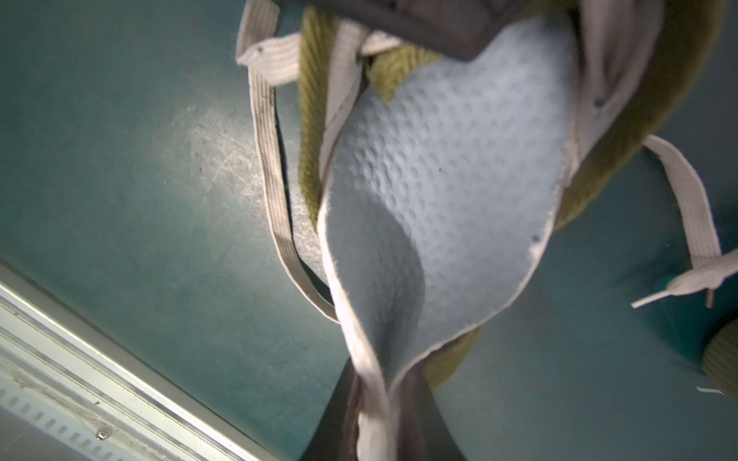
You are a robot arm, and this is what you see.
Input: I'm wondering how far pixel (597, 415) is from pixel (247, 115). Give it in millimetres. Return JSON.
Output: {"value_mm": 325}
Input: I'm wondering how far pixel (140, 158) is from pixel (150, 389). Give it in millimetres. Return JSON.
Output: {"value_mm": 185}
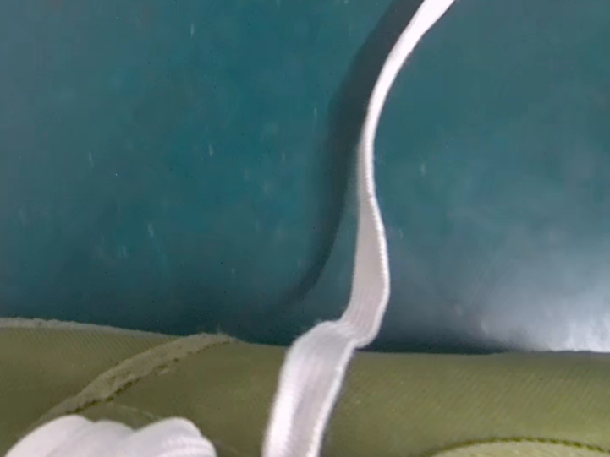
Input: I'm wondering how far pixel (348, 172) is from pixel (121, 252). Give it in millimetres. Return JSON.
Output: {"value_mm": 72}
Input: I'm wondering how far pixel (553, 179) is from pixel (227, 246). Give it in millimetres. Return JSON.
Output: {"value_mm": 100}
